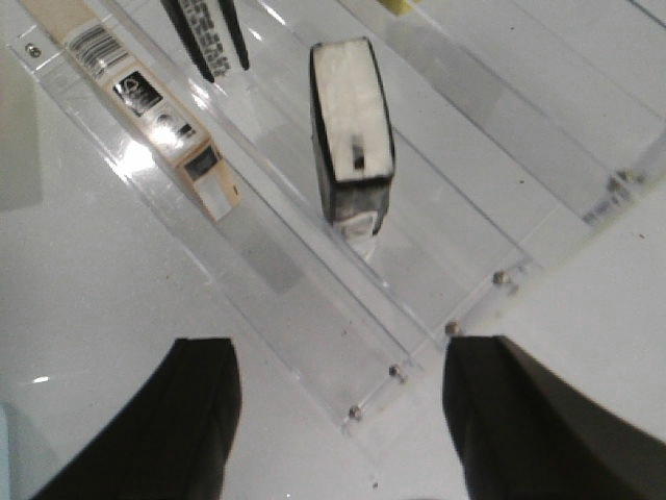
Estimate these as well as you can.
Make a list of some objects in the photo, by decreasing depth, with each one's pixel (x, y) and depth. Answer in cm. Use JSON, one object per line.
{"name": "clear acrylic tray", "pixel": [493, 188], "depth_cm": 33.3}
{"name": "black plastic part", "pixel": [340, 200], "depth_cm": 18.5}
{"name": "black plastic part", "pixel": [517, 430], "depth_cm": 8.4}
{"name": "black plastic part", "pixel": [174, 440], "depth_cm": 8.1}

